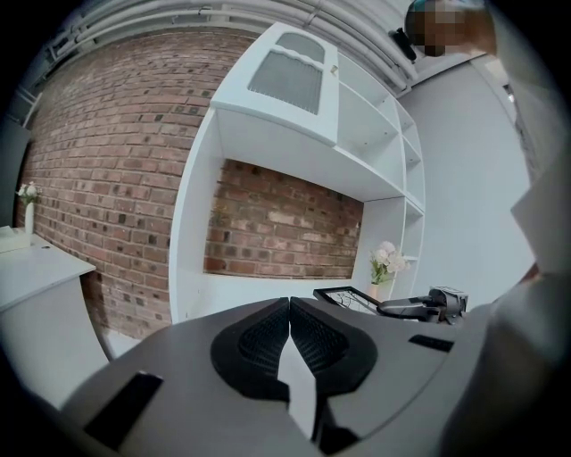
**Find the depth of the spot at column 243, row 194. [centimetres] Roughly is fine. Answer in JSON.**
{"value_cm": 53}

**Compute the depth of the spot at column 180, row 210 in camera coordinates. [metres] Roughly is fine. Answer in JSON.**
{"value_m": 0.20}

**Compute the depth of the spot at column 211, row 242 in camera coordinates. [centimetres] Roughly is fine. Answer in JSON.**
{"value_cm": 50}

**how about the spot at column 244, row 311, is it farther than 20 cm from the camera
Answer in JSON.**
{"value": false}

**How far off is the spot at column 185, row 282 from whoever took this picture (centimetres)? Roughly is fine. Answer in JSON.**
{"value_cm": 25}

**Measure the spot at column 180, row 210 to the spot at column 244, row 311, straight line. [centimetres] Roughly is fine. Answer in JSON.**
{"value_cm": 22}

